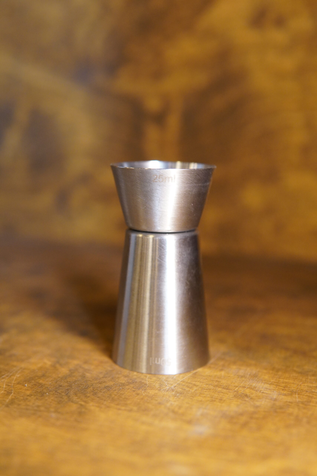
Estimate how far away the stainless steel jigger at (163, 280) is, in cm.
24.9
